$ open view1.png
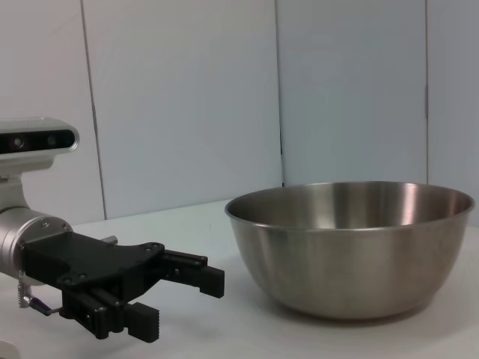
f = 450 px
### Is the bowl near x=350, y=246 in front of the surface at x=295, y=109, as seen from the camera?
yep

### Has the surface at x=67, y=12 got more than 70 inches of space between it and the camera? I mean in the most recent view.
nope

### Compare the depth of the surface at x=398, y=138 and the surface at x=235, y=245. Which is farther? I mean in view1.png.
Looks like the surface at x=398, y=138.

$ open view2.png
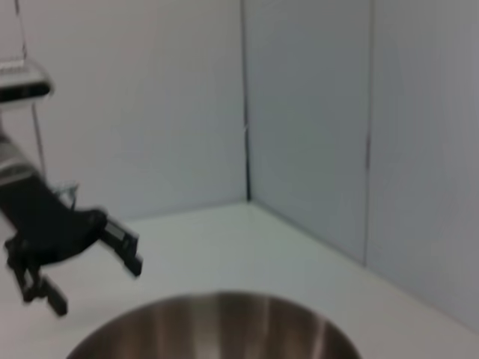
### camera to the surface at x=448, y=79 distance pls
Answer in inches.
Roughly 19.1 inches.

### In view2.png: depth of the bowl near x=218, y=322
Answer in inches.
Approximately 16.6 inches.

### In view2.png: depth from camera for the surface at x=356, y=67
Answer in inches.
It's about 24.1 inches away.

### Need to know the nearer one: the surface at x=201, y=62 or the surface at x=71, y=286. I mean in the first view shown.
The nearer one is the surface at x=71, y=286.

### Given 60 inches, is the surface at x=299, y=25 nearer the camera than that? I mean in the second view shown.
yep

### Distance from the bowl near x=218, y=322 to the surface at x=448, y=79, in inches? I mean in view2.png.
It comes to 13.6 inches.

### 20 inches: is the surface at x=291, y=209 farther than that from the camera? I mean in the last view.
yep

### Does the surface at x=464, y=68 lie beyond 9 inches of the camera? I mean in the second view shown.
yep

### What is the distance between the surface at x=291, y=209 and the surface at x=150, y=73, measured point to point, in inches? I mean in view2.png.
Straight line: 14.0 inches.

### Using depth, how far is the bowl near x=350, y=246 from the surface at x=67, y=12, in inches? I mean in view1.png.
Estimated: 25.5 inches.

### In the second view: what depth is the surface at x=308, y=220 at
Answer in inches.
I'd say 30.8 inches.

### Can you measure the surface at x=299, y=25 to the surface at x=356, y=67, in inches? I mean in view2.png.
I'd say 5.9 inches.

